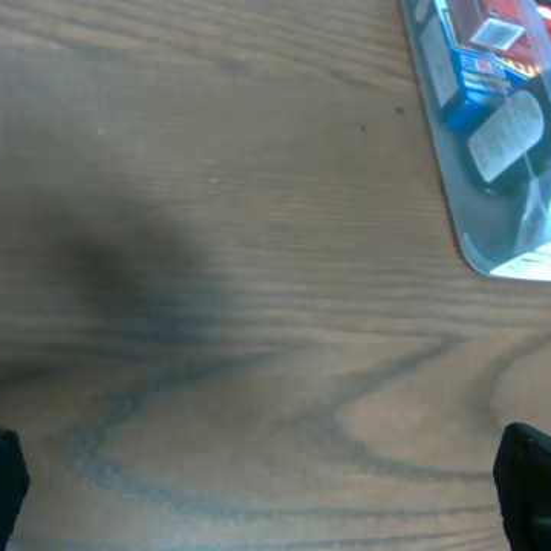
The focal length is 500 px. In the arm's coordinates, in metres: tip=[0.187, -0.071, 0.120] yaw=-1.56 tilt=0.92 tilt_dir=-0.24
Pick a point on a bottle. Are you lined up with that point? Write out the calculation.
Bottle: at (515, 146)
Going straight down, the gripper lands at: (147, 478)
Gap right in the picture ≈ 0.186 m
Gap up in the picture ≈ 0.178 m
Picture right, in the arm's axes = (cos(yaw), sin(yaw)) = (cos(-1.56), sin(-1.56)) = (0.011, -1.000)
Picture up, in the arm's axes = (-sin(yaw), cos(yaw)) = (1.000, 0.011)
Move = gap right · picture right + gap up · picture up = 0.186 · (0.011, -1.000) + 0.178 · (1.000, 0.011) = (0.180, -0.184) m
New position = tip + move = (0.187, -0.071) + (0.180, -0.184) = (0.367, -0.255) m
Distance to move = √(0.180² + (-0.184)²) = 0.257 m
Lined up (within 0.02 m)? 0.257 ≥ 0.02, so no
